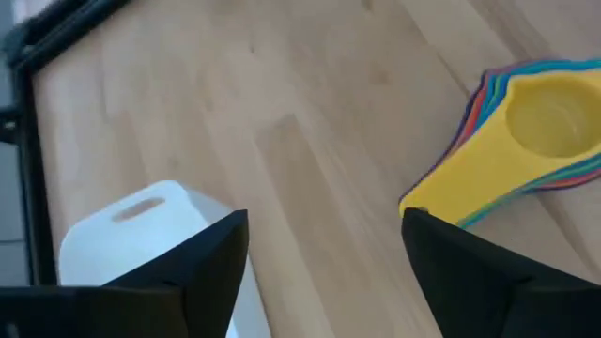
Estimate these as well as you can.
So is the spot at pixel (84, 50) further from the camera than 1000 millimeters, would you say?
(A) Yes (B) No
(B) No
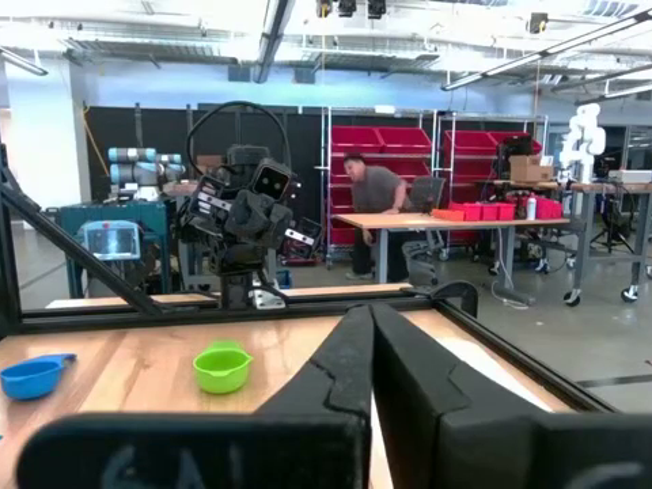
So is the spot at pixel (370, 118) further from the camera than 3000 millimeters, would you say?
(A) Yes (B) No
(A) Yes
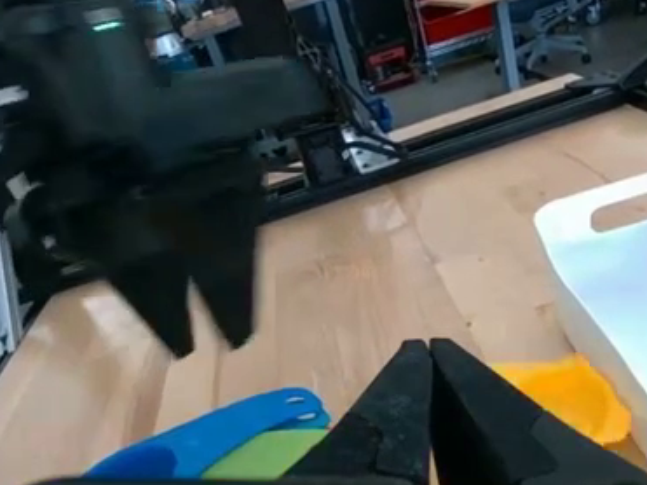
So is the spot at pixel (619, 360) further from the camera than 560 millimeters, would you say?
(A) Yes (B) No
(B) No
